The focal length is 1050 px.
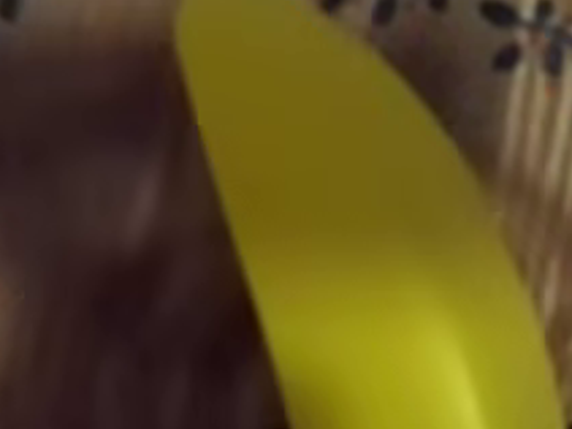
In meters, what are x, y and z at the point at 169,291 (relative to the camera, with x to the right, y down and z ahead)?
(-0.028, 0.019, 0.255)

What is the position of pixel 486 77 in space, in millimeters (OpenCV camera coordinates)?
(48, -33, 246)

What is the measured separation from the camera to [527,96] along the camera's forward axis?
0.803 feet

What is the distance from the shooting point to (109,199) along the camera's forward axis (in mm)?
255

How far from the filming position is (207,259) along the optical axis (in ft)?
0.832

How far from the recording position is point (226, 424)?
254mm

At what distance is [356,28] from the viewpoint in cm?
24.7

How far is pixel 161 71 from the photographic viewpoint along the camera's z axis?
9.92 inches

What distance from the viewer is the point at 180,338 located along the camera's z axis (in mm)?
255

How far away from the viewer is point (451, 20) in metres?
0.245

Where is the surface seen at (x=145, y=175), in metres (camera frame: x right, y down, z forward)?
(-0.034, -0.009, 0.254)

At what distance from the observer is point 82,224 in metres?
0.256

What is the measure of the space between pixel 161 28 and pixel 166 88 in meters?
0.015
